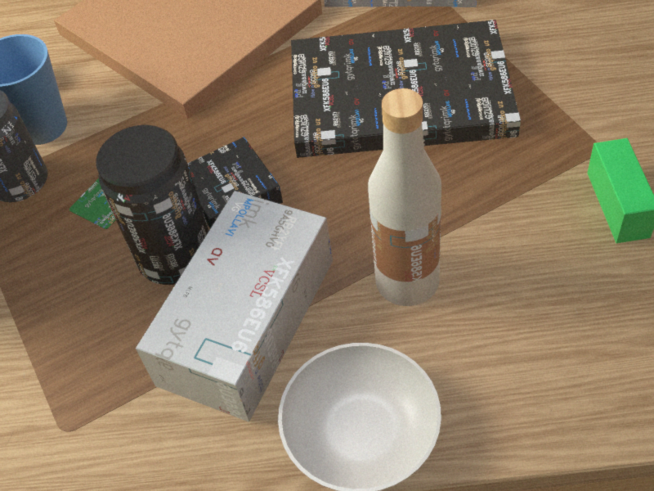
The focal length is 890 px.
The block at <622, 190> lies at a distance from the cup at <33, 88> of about 596 mm.
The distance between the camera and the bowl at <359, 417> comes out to 756 mm.
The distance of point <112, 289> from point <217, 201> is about 132 mm.
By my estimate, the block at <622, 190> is 822 mm from the camera.
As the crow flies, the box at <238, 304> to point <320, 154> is 245 mm.
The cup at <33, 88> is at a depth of 922 mm.
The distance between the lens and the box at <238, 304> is 756 mm.
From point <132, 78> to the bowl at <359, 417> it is 502 mm.
